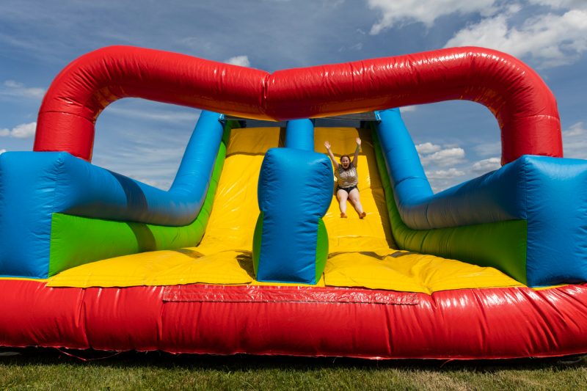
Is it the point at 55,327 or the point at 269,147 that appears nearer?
the point at 55,327

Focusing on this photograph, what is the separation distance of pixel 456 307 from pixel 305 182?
923 mm

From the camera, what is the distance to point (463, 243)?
2.34 metres

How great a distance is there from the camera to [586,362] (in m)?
1.74

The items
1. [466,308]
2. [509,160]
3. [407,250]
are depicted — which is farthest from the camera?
[407,250]

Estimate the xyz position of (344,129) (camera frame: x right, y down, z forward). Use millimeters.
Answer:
(772, -1000, 5602)

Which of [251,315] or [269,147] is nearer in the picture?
[251,315]

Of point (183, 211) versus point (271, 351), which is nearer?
point (271, 351)

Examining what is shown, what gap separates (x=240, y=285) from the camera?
1.79m

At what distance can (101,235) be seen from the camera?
2203mm

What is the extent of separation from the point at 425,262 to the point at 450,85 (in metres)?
1.09

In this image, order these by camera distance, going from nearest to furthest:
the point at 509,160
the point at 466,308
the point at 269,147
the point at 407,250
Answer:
the point at 466,308 → the point at 509,160 → the point at 407,250 → the point at 269,147

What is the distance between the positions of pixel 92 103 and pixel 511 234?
8.32ft

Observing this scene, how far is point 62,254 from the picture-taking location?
1910 mm

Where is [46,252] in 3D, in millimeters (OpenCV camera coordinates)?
(-1233, 286, 1847)

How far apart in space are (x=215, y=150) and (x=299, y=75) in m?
2.64

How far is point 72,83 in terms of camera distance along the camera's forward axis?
2.22 metres

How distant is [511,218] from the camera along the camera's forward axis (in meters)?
1.90

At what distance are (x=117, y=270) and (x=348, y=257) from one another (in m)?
1.35

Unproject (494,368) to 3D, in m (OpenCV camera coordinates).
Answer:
(0.91, 0.78, 1.67)

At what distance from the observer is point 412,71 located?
2209 mm

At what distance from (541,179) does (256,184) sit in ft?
11.0

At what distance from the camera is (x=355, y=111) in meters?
2.48
